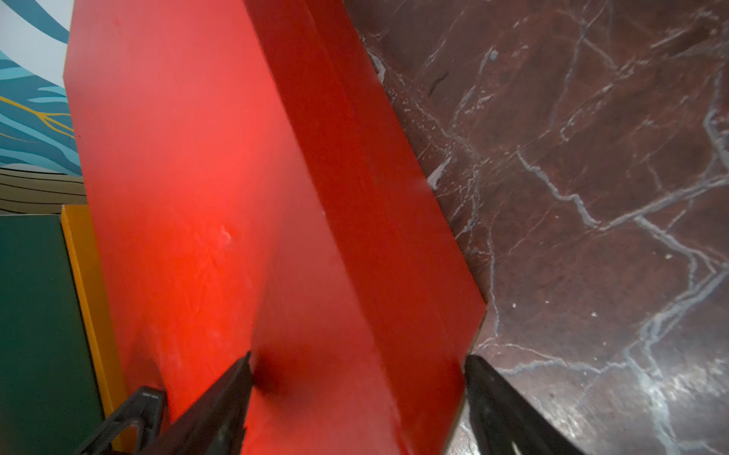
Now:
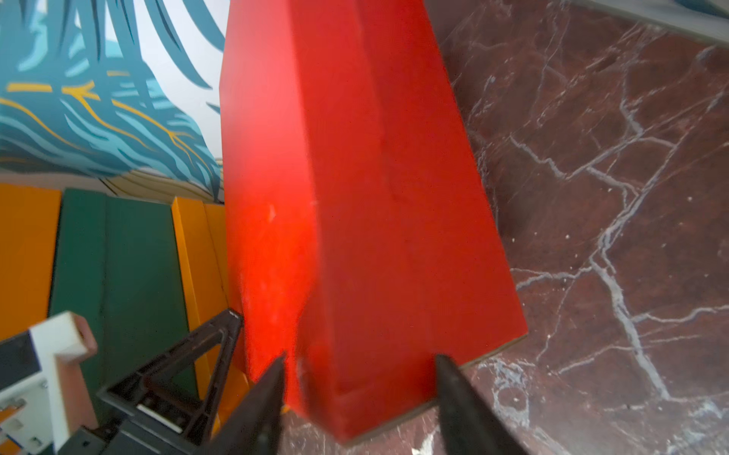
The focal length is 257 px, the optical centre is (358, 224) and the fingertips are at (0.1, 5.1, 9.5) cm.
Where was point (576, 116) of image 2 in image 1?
[626, 131]
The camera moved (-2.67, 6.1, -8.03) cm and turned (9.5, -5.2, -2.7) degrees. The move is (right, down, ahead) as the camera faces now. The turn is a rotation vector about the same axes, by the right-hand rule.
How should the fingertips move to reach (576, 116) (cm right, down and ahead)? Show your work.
In image 1: (626, 131)
Lens distortion: small
With the camera's turn undone = (626, 131) rotated by (-9.5, 5.2, 2.7) degrees = (670, 183)
Parallax in x = 670 - 576 = 94 px
Pixels from centre = 670 - 358 = 312 px
Depth = (focal length * move right - pixels from centre * move ahead) / parallax = (257 * (-2.67) - 312 * (-8.03)) / 94 = (-686.19 - (-2505.36)) / 94 = 1819.17 / 94 = 19.4 cm
Right of the camera: about 16.6 cm
Down from the camera: about -7.6 cm
From the fingertips = (right, down, depth) - fingertips = (16.6, -7.6, 19.4) - (0.1, 5.1, 9.5) = (16.5, -12.7, 9.9) cm
Between the fingers? no
